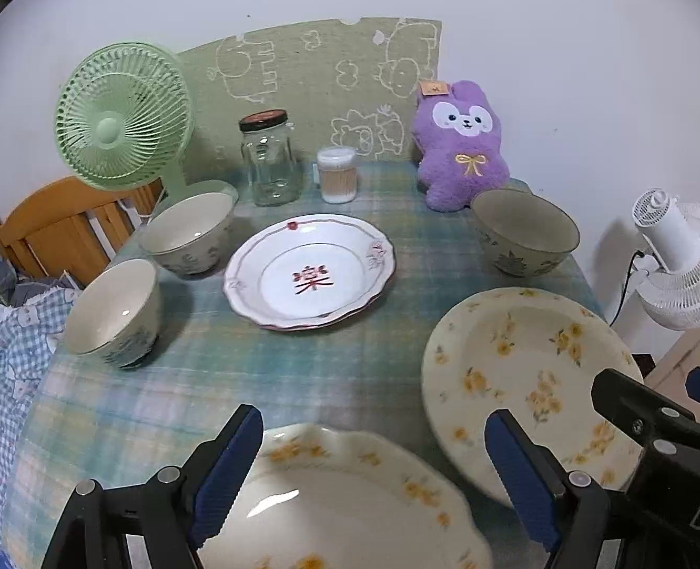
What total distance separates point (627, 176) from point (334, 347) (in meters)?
0.695

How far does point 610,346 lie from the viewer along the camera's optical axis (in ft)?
0.725

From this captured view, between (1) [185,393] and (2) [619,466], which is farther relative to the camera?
(1) [185,393]

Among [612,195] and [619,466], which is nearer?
[619,466]

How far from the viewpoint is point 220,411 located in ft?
0.803

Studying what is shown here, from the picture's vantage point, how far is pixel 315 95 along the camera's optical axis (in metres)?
0.482

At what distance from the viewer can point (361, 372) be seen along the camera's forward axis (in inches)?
10.45

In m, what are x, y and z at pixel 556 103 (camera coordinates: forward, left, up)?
(0.422, -0.353, 0.336)

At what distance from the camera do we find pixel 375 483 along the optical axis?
0.181 metres

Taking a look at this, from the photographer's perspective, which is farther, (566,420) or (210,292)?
(210,292)

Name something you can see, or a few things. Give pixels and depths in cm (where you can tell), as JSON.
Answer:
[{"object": "red character", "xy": [311, 272], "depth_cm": 35.3}, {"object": "cotton-swab tub", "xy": [337, 175], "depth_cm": 44.2}, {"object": "purple plush", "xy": [460, 148], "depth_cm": 40.1}, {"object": "glass jar", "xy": [269, 159]}, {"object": "green fan", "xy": [123, 113]}]

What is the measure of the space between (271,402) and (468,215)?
0.358m

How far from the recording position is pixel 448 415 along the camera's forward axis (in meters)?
0.197

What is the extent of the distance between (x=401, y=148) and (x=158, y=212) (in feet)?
1.446

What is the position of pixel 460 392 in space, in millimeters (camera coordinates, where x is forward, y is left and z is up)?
(214, -80, -77)

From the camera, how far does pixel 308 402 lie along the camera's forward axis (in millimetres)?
248

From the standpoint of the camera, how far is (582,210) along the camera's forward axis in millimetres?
554

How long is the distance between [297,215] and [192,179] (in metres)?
0.315
